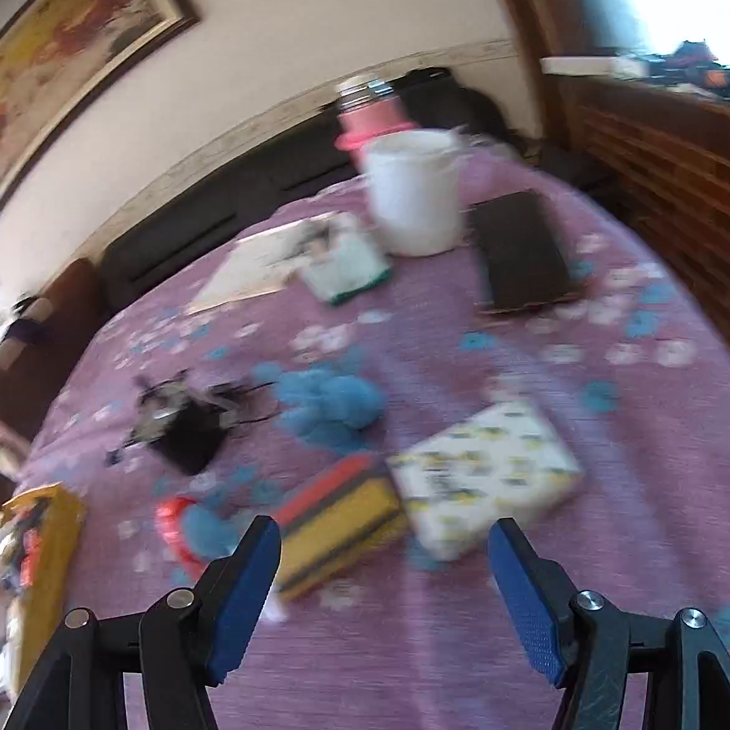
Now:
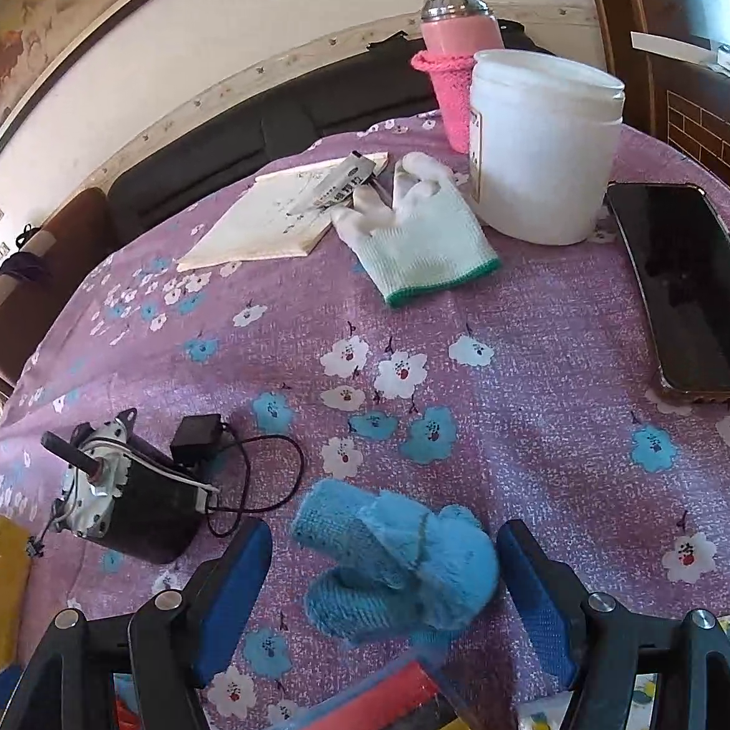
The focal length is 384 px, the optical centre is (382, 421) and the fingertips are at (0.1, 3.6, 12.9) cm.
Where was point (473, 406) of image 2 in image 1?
[371, 341]
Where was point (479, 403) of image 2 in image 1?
[374, 339]
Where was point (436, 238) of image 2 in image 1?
[353, 264]
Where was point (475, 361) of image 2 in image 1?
[373, 321]
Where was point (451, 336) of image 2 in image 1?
[360, 312]
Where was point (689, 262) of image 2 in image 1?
[514, 240]
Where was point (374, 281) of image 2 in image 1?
[320, 295]
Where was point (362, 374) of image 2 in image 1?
[313, 344]
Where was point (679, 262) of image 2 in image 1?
[501, 238]
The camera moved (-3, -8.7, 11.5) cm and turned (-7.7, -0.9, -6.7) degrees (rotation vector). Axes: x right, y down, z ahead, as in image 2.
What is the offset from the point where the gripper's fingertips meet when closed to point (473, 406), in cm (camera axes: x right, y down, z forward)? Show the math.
In image 1: (371, 341)
Lens distortion: small
Without the rotation = (371, 341) rotated by (7.7, 0.9, 6.7) degrees = (390, 285)
Disparity in y = 285 - 406 = -121 px
Pixels from centre = 285 - 421 = -136 px
Depth = (focal length · move down - pixels from centre · move ahead) / disparity = (384 · (-8.7) - (-136) · 11.5) / (-121) = (-3340.8 - (-1564)) / (-121) = -1776.8 / (-121) = 14.7 cm
Right of the camera = (x - centre x) · depth / focal length = (473 - 382) · 14.7 / 384 = 3.5 cm
Down from the camera = (y - centre y) · depth / focal length = (406 - 421) · 14.7 / 384 = -0.6 cm
From the fingertips = (right, down, depth) - fingertips = (3.5, -0.6, 14.7) - (0.1, 3.6, 12.9) = (3.4, -4.2, 1.8) cm
Would the fingertips close on that exact spot? no
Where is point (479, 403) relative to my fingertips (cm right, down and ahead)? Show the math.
In image 1: (374, 339)
Lens distortion: small
Without the rotation = (374, 339) rotated by (7.7, 0.9, 6.7) degrees = (393, 283)
Disparity in y = 283 - 403 = -120 px
Pixels from centre = 283 - 421 = -138 px
Depth = (focal length · move down - pixels from centre · move ahead) / disparity = (384 · (-8.7) - (-138) · 11.5) / (-120) = (-3340.8 - (-1587)) / (-120) = -1753.8 / (-120) = 14.6 cm
Right of the camera = (x - centre x) · depth / focal length = (479 - 382) · 14.6 / 384 = 3.7 cm
Down from the camera = (y - centre y) · depth / focal length = (403 - 421) · 14.6 / 384 = -0.7 cm
From the fingertips = (right, down, depth) - fingertips = (3.7, -0.7, 14.6) - (0.1, 3.6, 12.9) = (3.6, -4.3, 1.7) cm
Would the fingertips close on that exact spot? no
